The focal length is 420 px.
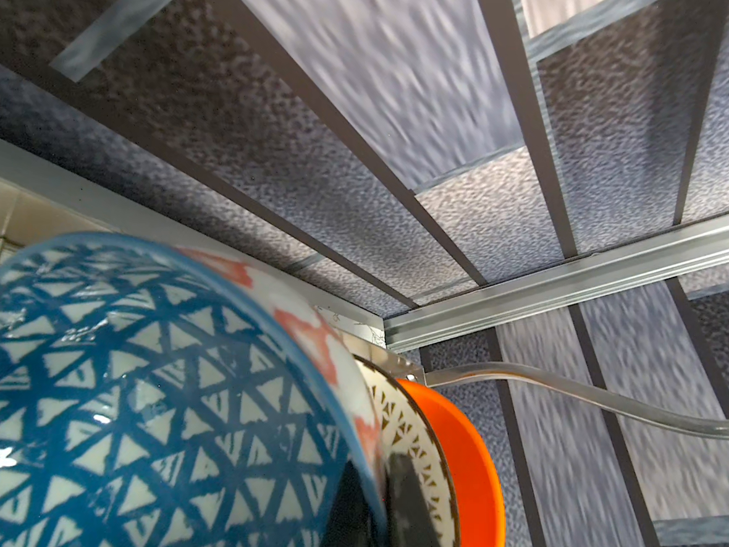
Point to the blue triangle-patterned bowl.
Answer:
(159, 422)

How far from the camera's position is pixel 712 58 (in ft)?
0.71

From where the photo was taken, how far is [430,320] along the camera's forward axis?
1.599 ft

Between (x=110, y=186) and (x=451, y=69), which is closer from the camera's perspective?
(x=451, y=69)

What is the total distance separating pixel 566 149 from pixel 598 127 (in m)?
0.02

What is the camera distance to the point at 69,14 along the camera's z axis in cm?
15.3

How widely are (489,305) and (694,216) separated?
8.02 inches

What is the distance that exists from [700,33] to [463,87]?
121mm

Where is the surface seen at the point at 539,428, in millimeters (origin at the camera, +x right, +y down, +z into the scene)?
(180, 146, 432)

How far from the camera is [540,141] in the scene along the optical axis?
0.858 ft

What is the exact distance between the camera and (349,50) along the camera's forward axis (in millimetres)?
185

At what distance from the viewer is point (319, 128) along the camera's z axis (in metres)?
0.22

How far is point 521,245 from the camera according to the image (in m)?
0.39

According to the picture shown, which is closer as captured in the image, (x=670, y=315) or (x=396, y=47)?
(x=396, y=47)

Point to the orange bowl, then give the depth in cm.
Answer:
(478,479), 20.2 cm

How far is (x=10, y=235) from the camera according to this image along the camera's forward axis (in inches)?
5.16

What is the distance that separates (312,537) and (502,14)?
20.0 centimetres

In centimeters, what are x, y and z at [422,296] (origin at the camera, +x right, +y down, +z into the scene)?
(6.7, 2.3, 47.2)

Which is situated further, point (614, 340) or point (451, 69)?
point (614, 340)

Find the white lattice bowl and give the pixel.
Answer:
[417,448]
